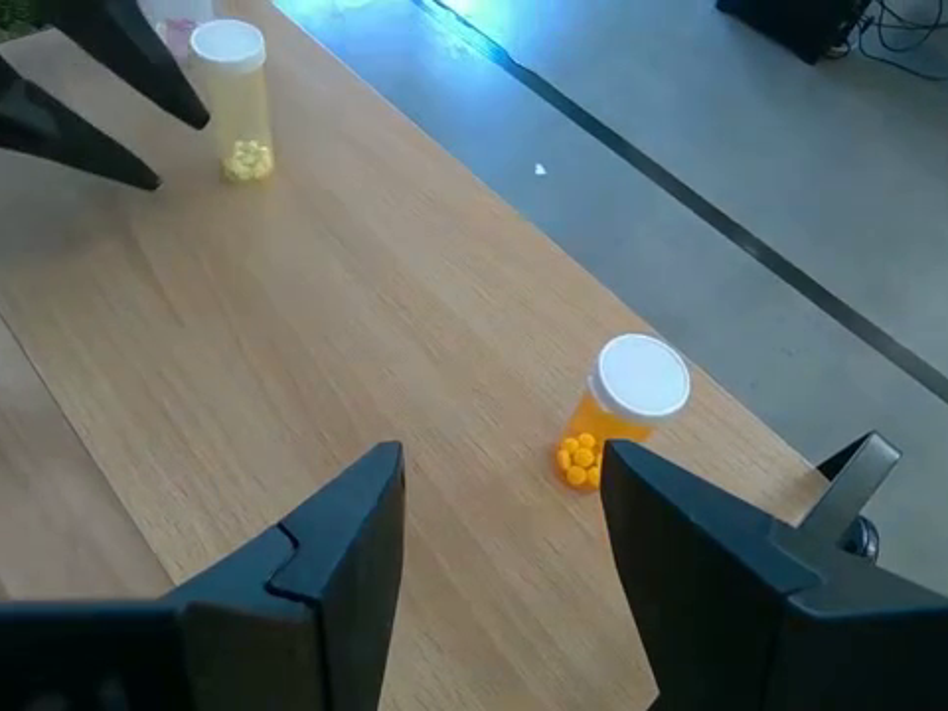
Is 15 cm more than the distance from the fingertips to the bottle at (x=634, y=394)? yes
